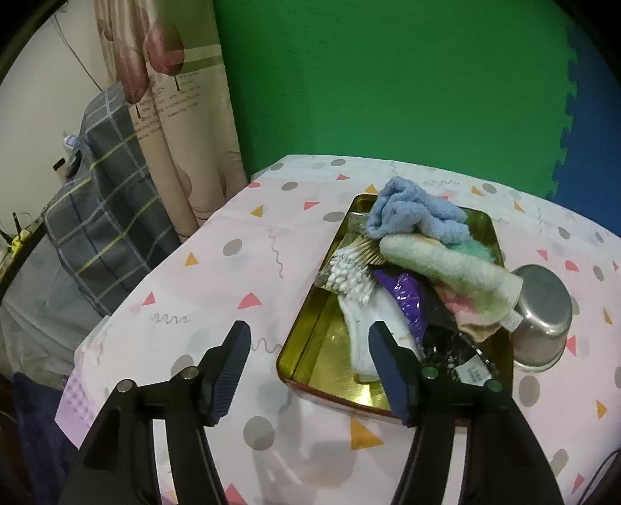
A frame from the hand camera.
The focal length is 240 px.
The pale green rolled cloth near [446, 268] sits 15.4cm from the camera.
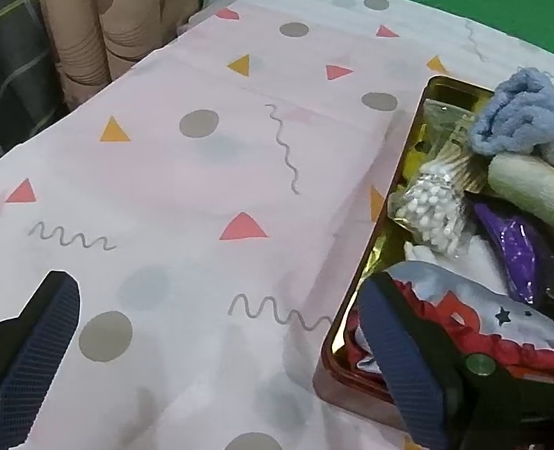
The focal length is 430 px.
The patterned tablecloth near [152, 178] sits 29.7cm from the camera.
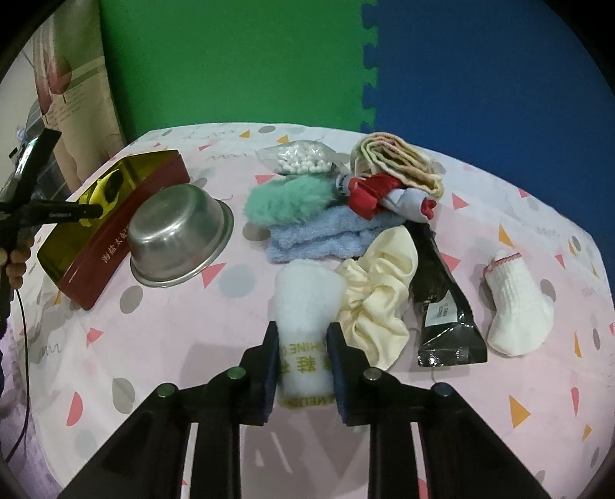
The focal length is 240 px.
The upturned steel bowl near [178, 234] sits 18.5cm from the camera.
